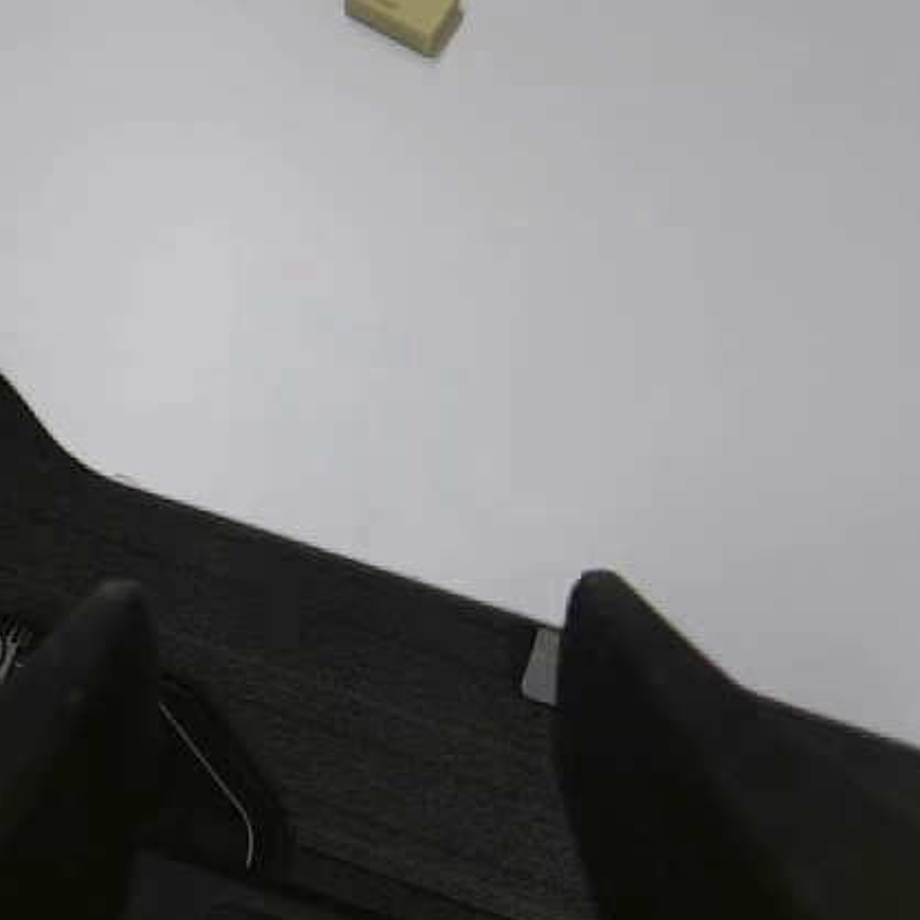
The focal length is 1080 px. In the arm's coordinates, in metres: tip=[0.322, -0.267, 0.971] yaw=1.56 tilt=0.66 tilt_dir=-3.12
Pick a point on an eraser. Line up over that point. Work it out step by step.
Eraser: pixel (406, 1)
Spot straight below the gripper: (371, 685)
Offset right in the picture ≈ 0.014 m
Offset up in the picture ≈ 0.206 m
Picture right, in the arm's axes = (cos(yaw), sin(yaw)) = (cos(1.56), sin(1.56)) = (0.011, 1.000)
Picture up, in the arm's axes = (-sin(yaw), cos(yaw)) = (-1.000, 0.011)
Move = offset right × picture right + offset up × picture up = 0.014 × (0.011, 1.000) + 0.206 × (-1.000, 0.011) = (-0.206, 0.016) m
New position = tip + move = (0.322, -0.267) + (-0.206, 0.016) = (0.116, -0.251) m
Distance to move = √((-0.206)² + 0.016²) = 0.207 m
Already lined up (within 0.02 m)? 0.207 ≥ 0.02, so no
